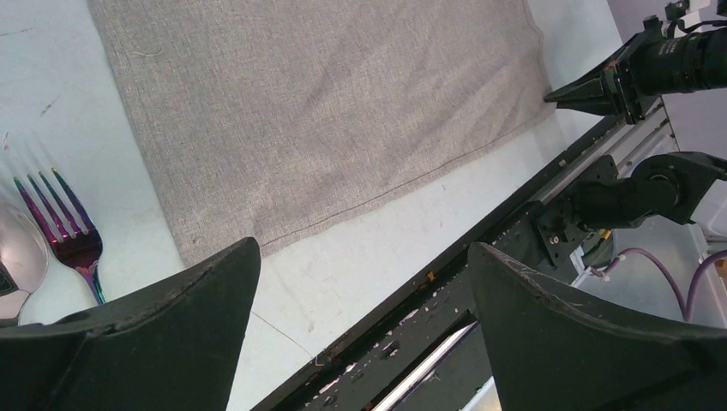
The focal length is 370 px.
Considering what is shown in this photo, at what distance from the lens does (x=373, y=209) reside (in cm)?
35.3

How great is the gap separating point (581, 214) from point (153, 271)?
479 millimetres

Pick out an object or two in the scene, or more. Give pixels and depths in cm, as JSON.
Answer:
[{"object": "fork", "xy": [64, 232], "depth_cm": 24.1}, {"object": "spoon", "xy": [17, 257], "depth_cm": 22.8}, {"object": "napkin", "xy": [326, 111], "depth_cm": 33.9}]

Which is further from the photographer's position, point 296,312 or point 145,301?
point 296,312

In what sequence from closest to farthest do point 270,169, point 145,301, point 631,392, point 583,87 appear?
1. point 631,392
2. point 145,301
3. point 270,169
4. point 583,87

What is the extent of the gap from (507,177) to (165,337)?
1.396 feet

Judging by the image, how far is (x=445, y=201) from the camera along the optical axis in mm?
395

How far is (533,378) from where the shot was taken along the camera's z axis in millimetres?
92

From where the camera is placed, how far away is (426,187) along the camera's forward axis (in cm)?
38.5

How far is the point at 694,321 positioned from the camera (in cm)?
62.7

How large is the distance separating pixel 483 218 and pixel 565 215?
133 mm

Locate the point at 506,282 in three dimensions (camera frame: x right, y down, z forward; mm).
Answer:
(42, 22, 109)

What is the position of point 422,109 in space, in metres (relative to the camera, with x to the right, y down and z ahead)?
(0.060, -0.104, 0.391)

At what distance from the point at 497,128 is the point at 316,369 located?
0.334 meters

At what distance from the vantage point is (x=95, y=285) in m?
0.246

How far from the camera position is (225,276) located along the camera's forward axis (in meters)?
0.116

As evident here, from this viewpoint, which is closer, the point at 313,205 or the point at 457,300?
the point at 313,205

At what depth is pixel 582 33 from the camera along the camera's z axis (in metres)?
0.540
